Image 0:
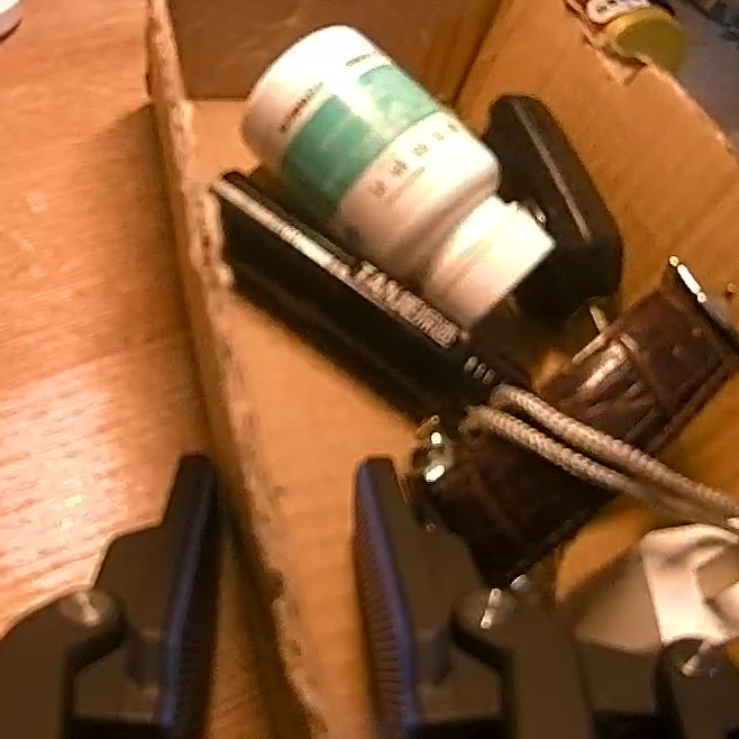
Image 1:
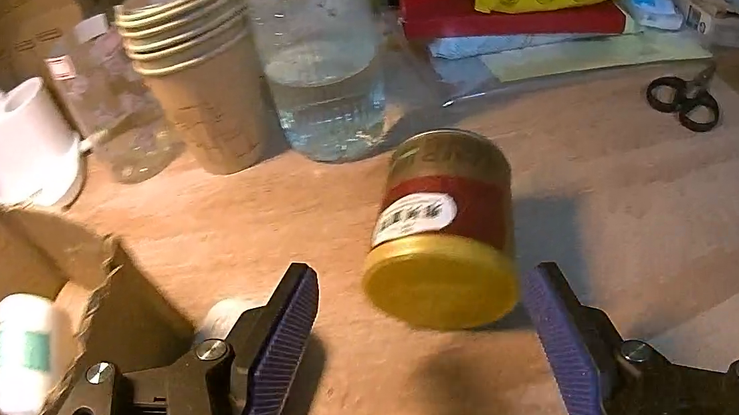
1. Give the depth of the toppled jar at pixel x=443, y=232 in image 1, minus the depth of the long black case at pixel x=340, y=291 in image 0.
-0.022 metres.
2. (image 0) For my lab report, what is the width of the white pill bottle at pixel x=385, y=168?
Approx. 0.040 metres.
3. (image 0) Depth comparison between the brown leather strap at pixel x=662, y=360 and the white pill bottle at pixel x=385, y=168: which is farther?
The white pill bottle.
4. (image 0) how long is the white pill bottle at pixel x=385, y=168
Approx. 0.076 metres.
